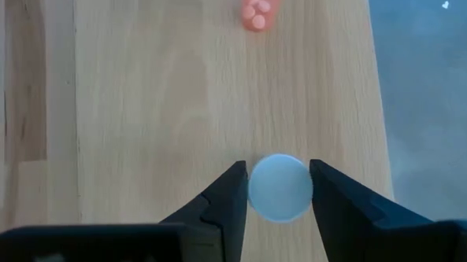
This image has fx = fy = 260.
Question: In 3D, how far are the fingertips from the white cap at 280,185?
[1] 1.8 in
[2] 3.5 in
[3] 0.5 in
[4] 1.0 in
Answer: [3]

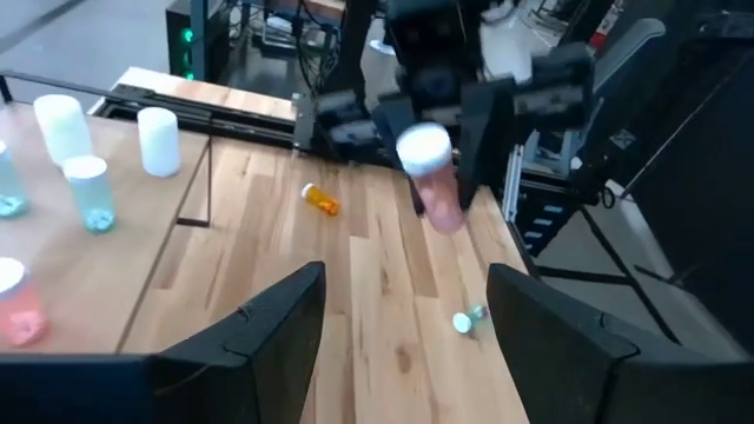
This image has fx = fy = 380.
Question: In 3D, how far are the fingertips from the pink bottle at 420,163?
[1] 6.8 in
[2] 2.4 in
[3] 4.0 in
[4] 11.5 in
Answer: [3]

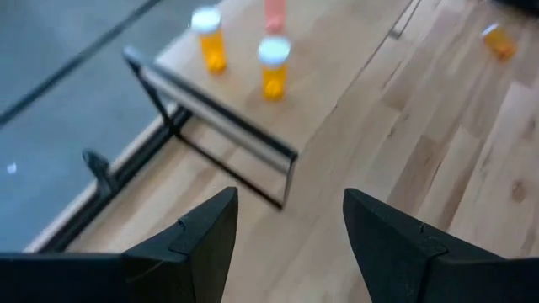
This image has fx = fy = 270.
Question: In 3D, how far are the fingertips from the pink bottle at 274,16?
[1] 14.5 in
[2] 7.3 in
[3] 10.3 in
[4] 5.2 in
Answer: [3]

